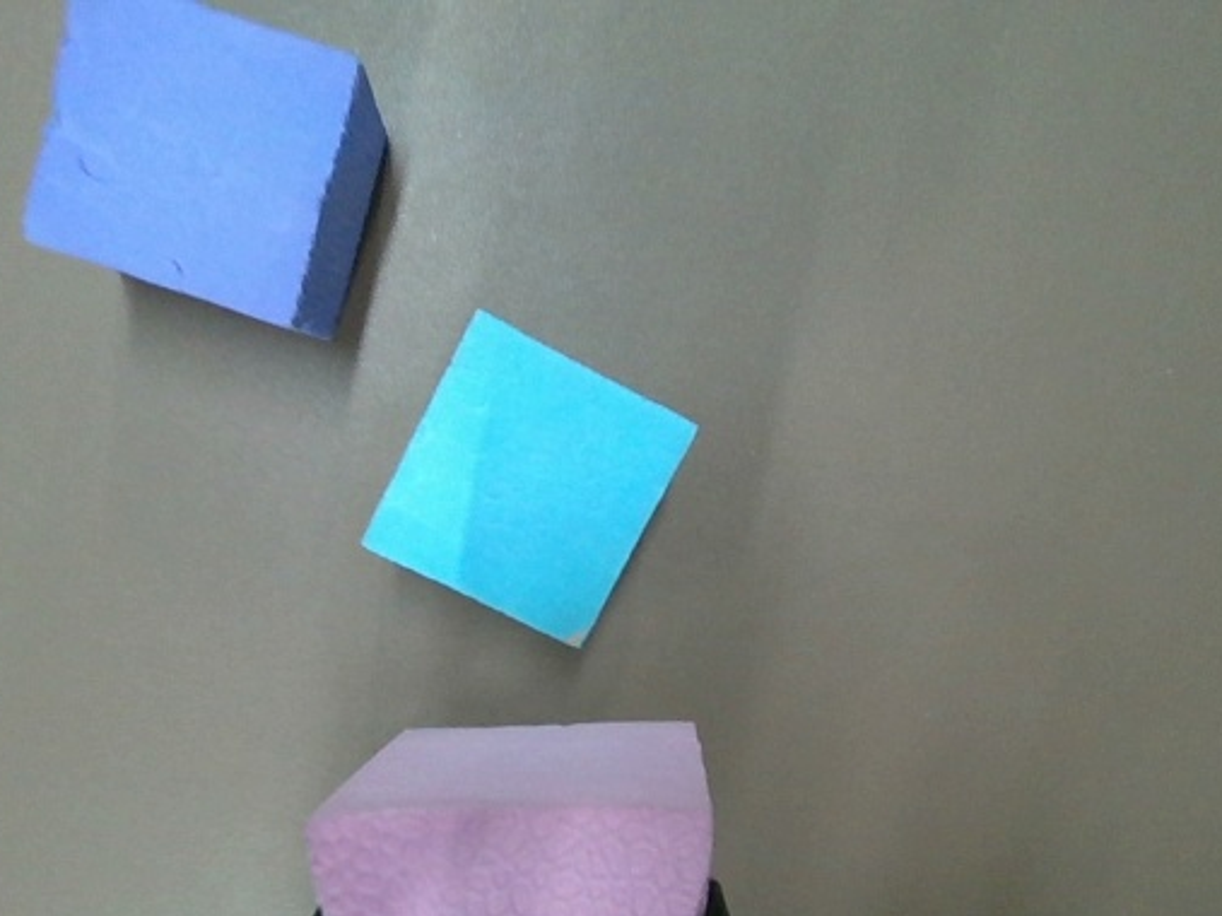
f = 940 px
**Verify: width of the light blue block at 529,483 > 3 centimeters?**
Yes.

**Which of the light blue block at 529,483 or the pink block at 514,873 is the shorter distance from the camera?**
The pink block.

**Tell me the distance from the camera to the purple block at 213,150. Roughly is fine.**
Roughly 20 centimeters.

